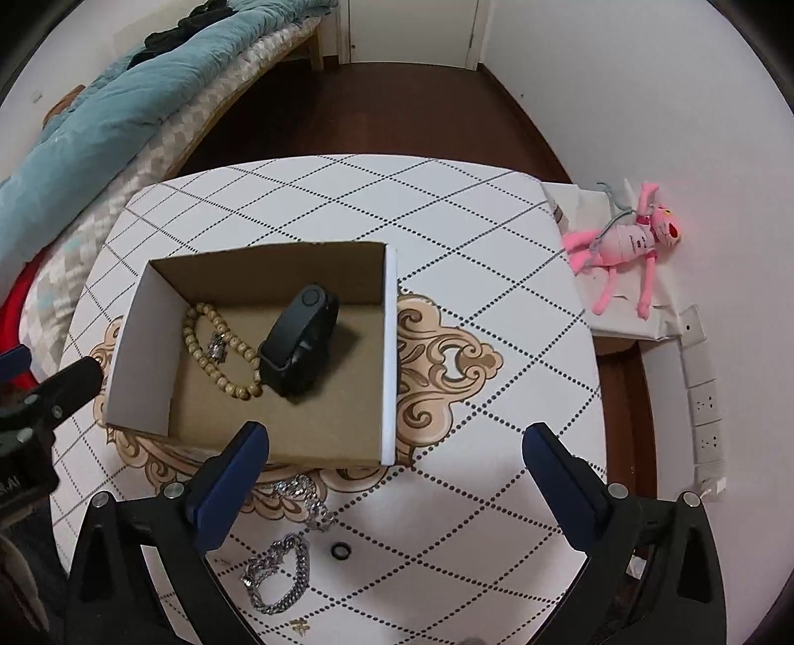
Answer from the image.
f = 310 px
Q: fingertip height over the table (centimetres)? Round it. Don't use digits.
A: eight centimetres
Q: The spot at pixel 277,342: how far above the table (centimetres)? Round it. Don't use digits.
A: five centimetres
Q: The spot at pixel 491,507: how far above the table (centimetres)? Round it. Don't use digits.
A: zero centimetres
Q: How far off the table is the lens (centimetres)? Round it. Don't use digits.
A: twenty-one centimetres
